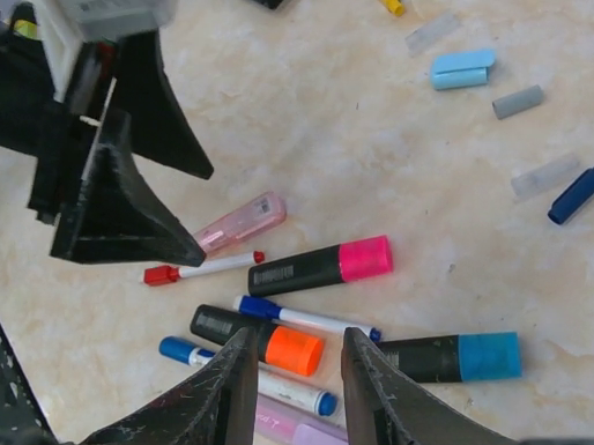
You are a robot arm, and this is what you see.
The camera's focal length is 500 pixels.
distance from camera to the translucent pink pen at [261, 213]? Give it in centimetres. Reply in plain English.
The camera sees the translucent pink pen at [261, 213] at a depth of 37.8 centimetres.
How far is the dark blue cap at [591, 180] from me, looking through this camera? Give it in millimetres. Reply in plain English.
Relative to the camera, the dark blue cap at [591, 180] sits at a depth of 293 millimetres.
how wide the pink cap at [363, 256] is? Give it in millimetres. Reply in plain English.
The pink cap at [363, 256] measures 34 millimetres across.
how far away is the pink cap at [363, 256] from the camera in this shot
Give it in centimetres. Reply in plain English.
In camera coordinates, the pink cap at [363, 256] has a depth of 32.7 centimetres.
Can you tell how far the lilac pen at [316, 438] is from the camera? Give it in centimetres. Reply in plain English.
The lilac pen at [316, 438] lies at roughly 29.8 centimetres from the camera.
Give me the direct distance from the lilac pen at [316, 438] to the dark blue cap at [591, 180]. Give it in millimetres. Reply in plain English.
The 3D distance between the lilac pen at [316, 438] and the dark blue cap at [591, 180] comes to 223 millimetres.
